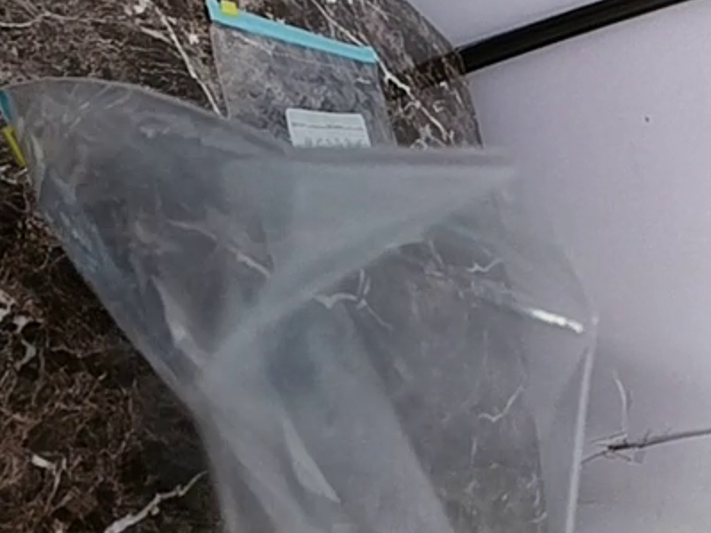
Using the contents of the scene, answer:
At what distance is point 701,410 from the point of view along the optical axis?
2.279 ft

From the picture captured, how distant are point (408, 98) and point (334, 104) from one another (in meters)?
0.164

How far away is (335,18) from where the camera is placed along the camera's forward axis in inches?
19.74

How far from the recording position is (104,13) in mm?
271

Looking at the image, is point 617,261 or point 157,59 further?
point 617,261

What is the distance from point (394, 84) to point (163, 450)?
0.436 m

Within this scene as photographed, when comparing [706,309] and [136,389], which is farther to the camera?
[706,309]

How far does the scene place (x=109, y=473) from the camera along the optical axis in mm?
224

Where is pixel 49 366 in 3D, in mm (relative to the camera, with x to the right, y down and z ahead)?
(-117, 39, 211)

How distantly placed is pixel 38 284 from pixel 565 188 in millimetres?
744

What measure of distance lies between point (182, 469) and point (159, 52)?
212 mm

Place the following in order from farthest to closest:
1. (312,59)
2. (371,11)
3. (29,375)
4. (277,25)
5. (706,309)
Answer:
(706,309)
(371,11)
(312,59)
(277,25)
(29,375)

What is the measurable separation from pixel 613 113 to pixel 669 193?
0.140 m

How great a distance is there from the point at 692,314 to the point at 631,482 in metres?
0.237

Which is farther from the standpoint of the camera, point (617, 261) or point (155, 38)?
point (617, 261)

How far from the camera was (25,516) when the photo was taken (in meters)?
0.186

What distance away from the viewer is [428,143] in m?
0.622

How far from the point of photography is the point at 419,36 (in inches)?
26.94

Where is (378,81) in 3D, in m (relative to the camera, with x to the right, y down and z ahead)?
(0.021, -0.171, 0.548)

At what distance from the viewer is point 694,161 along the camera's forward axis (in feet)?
2.392

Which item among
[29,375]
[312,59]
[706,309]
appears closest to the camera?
[29,375]

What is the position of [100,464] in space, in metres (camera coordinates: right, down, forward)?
(-0.101, 0.079, 0.221)

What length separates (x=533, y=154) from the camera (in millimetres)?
850
